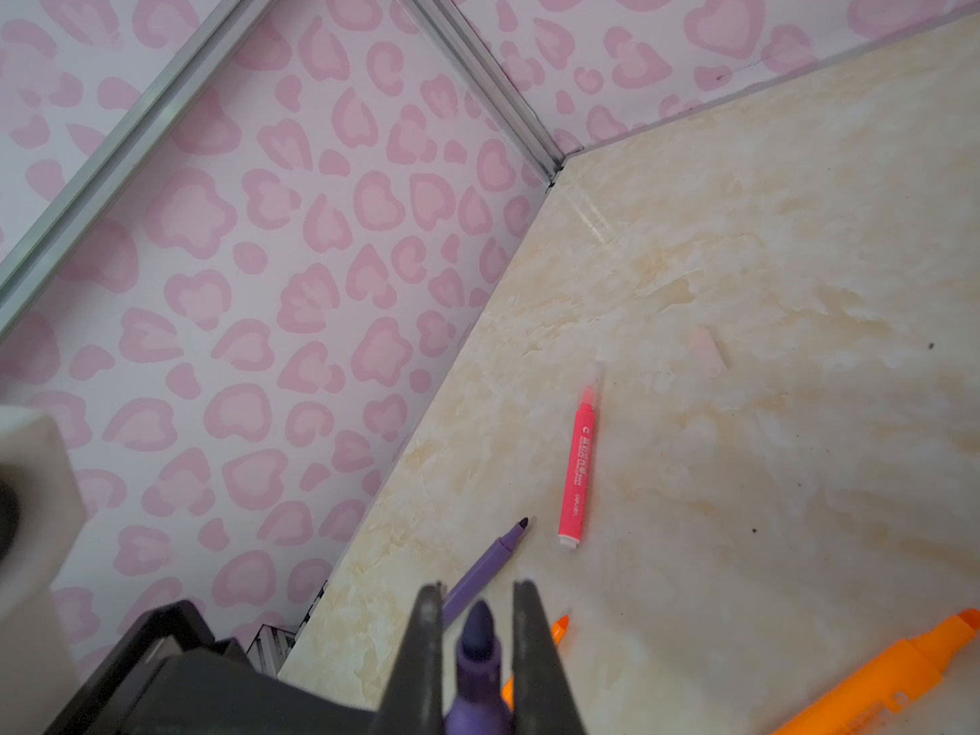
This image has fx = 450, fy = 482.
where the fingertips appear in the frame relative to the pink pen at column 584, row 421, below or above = below
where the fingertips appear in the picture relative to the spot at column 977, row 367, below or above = below
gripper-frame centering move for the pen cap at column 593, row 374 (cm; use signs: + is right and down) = [10.9, 10.2]
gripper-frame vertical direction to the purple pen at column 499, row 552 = down
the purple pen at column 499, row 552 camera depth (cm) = 34.8
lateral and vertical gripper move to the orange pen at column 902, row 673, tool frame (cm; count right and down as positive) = [16.8, 9.3]
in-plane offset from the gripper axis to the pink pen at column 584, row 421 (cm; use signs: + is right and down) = [9.3, 11.6]
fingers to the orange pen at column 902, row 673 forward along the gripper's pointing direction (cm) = 4.0
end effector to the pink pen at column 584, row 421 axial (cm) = 23.2
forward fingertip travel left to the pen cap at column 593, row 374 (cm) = 27.8
